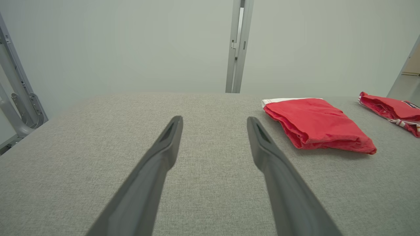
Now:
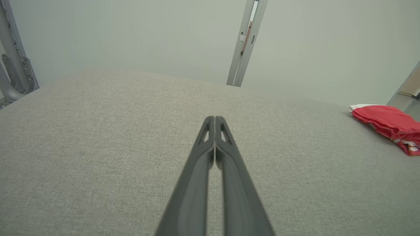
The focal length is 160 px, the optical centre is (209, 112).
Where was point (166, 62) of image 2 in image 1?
[164, 79]
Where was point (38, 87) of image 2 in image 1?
[47, 120]
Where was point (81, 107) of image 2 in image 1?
[86, 134]
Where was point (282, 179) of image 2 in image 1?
hidden
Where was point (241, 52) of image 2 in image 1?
[235, 59]
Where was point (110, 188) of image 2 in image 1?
hidden
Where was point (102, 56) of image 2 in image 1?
[104, 82]
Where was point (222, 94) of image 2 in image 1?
[219, 102]
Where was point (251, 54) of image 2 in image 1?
[245, 59]
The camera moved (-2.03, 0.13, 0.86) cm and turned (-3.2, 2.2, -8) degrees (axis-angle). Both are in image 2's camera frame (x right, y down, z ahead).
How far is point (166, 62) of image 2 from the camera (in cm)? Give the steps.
Match in image 1: (164, 79)
Lens distortion: small
Without the rotation = (164, 79) rotated by (3.2, -2.2, 8) degrees = (162, 63)
Parallax in x = 162 − 166 = -4 px, too small to triangulate
Depth ≈ 77.7 cm
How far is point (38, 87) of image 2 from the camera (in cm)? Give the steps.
Match in image 1: (47, 120)
Lens distortion: too large to triangulate
Depth ≈ 81.5 cm
